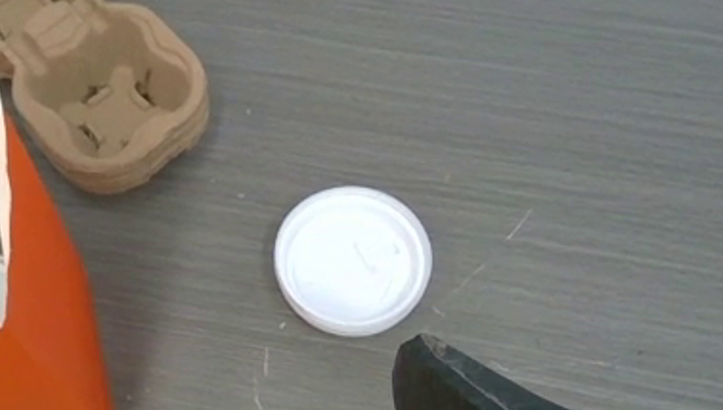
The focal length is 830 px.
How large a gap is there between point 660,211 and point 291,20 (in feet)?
0.910

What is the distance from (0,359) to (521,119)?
0.420m

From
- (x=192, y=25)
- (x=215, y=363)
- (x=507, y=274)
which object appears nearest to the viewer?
(x=215, y=363)

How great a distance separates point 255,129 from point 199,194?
0.061 metres

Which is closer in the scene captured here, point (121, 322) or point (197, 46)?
point (121, 322)

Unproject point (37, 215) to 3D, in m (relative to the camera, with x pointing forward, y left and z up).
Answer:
(0.309, 0.127, -0.004)

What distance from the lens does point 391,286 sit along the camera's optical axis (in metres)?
0.508

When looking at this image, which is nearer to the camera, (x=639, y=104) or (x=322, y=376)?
(x=322, y=376)

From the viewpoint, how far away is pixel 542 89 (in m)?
0.611

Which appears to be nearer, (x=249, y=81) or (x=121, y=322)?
(x=121, y=322)

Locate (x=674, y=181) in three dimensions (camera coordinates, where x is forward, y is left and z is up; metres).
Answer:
(0.594, -0.197, 0.014)

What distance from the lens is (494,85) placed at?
607 mm

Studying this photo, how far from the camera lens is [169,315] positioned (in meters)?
0.504

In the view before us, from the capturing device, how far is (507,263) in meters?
0.552

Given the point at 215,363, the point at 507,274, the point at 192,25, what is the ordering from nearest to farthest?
the point at 215,363, the point at 507,274, the point at 192,25

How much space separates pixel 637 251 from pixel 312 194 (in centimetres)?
20.7

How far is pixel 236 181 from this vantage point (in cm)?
54.9

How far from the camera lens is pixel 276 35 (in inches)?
23.69

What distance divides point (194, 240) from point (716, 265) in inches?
12.89

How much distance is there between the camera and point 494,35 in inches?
24.59

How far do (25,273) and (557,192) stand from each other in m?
0.390

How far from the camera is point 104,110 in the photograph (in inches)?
20.53

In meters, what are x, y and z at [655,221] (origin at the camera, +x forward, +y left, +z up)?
(0.579, -0.182, -0.012)
